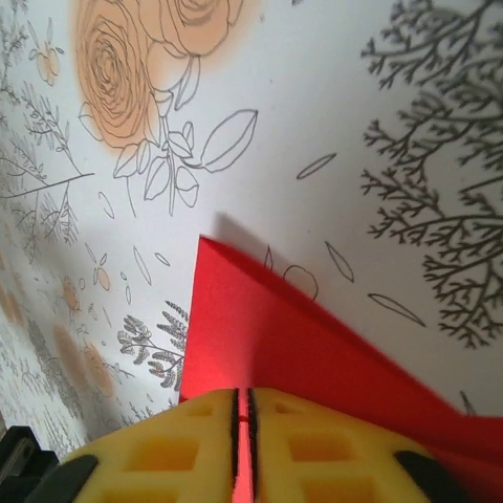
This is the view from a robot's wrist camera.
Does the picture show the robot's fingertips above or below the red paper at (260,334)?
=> below
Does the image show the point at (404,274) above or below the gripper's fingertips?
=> above
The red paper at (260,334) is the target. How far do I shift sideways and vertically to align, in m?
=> right by 0.003 meters, up by 0.018 meters
